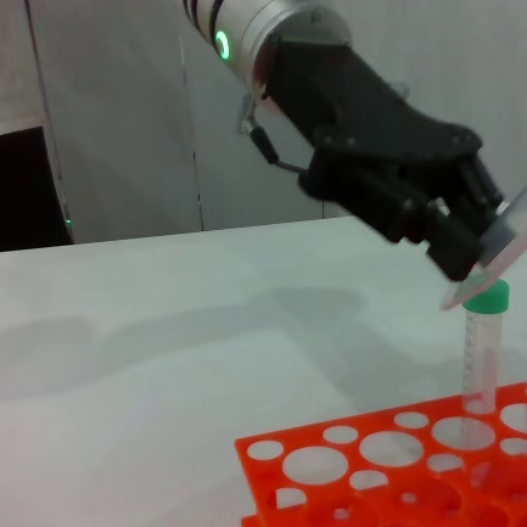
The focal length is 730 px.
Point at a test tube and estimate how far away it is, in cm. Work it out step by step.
Location: (487, 308)
Opposite edges: (465, 344), (499, 347)
Span in the image = sqrt((499 - 465)^2 + (347 - 344)^2) = 34 px
Physical span: about 1.6 cm
Distance = focal length * physical span / span in the image = 730 * 1.6 / 34 = 34.4 cm
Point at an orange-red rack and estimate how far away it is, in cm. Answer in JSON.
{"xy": [495, 517], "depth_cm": 31.6}
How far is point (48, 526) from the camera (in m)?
0.39
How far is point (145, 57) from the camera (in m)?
1.92
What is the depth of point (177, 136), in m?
2.01
